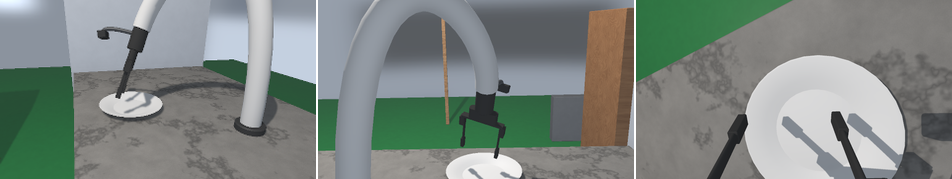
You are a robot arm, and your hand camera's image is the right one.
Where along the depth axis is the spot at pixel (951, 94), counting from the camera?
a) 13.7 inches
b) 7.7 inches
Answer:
b
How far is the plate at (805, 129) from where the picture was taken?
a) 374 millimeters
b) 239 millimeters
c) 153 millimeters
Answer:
b
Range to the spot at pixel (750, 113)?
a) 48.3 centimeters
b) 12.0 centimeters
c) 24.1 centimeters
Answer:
c
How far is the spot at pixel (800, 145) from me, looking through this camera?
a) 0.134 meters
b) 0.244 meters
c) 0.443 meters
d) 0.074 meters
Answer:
b
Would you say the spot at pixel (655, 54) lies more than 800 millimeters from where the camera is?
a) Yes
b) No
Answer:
a
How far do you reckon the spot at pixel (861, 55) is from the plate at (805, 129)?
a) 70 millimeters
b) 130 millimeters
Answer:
b
